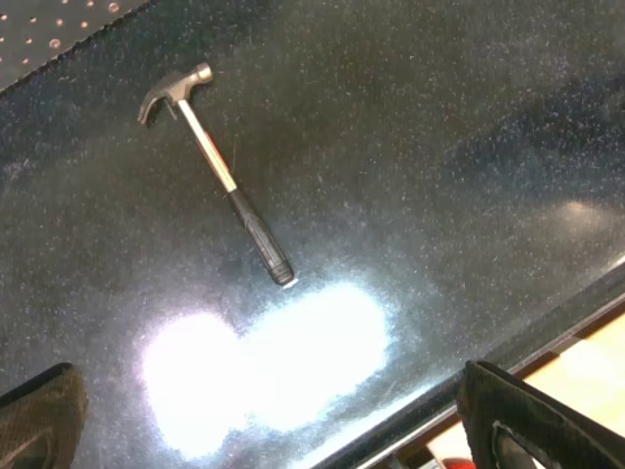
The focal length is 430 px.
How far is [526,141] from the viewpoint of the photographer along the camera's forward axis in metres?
0.36

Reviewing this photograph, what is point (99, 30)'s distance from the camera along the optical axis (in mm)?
322

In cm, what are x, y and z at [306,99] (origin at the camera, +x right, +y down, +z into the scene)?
(-0.5, -10.7, 34.0)

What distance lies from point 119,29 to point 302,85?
152mm

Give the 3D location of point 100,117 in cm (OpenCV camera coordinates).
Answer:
(-16.7, -9.3, 32.3)

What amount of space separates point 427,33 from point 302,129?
0.13 m

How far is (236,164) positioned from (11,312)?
0.700 ft

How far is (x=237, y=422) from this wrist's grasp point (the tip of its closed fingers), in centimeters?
26.7

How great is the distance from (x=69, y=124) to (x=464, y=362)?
14.46 inches

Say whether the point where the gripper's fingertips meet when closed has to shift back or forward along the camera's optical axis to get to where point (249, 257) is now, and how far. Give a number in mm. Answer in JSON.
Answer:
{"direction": "forward", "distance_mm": 235}

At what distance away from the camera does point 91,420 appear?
321 mm

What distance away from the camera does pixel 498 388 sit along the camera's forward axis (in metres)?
0.09

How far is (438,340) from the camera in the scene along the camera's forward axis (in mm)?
350

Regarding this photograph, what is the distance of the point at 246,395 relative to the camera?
33.4 cm

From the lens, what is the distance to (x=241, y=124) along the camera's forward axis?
1.096 ft

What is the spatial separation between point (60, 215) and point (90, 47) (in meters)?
0.14

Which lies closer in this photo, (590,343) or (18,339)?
(18,339)

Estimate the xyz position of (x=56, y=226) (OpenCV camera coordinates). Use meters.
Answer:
(-0.203, -0.007, 0.320)

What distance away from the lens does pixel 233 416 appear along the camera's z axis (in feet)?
1.09

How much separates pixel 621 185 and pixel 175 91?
1.191ft

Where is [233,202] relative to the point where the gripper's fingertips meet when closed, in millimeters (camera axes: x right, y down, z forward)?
(-53, -56, 231)

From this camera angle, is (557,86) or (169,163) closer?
(169,163)

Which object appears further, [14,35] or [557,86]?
[557,86]

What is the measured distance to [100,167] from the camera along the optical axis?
12.73 inches

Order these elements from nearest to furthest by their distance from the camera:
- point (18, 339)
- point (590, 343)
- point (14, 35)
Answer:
point (14, 35), point (18, 339), point (590, 343)

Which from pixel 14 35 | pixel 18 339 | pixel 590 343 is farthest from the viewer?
pixel 590 343

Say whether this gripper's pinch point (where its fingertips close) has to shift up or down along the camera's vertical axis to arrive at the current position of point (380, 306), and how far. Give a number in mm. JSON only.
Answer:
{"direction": "down", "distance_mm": 26}
